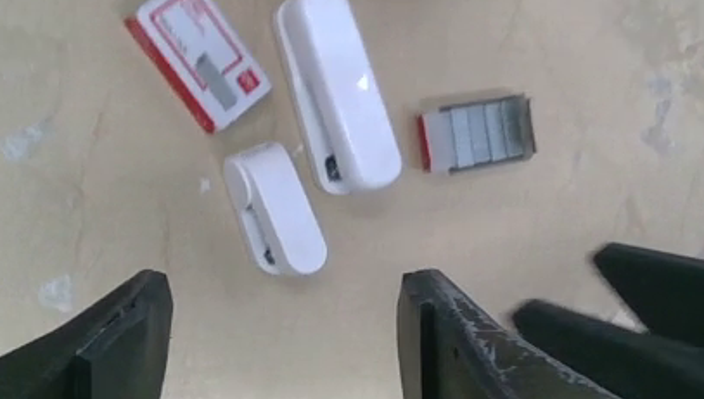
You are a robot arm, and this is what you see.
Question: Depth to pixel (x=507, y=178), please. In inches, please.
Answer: 18.5

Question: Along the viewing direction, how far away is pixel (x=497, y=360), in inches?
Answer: 3.9

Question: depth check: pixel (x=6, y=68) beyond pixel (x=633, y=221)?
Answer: no

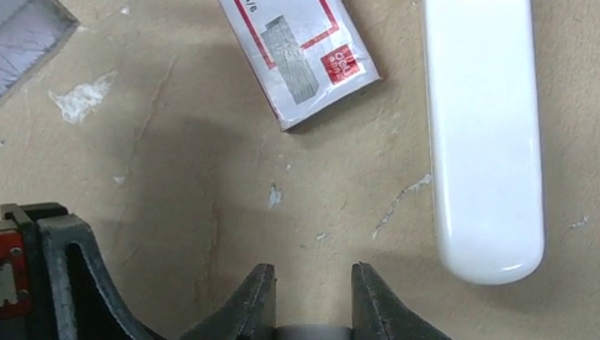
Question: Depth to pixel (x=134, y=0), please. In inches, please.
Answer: 8.3

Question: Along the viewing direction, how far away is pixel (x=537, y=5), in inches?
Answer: 7.0

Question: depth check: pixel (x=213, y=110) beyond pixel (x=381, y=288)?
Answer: yes

